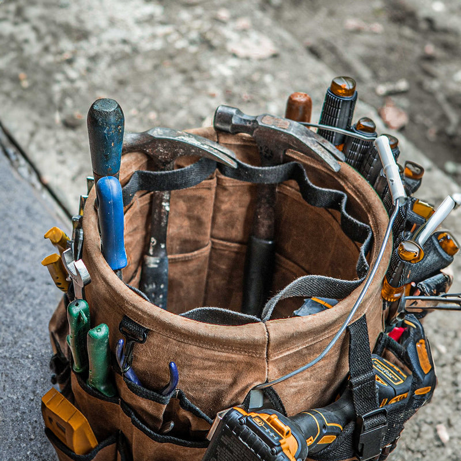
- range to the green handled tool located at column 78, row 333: 806 millimeters.
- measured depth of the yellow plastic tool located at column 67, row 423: 838 millimeters.
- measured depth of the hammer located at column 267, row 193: 980 millimeters.
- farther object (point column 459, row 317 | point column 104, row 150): Point column 459, row 317.
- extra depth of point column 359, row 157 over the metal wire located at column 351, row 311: 182 millimeters.
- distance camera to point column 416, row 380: 856 millimeters.
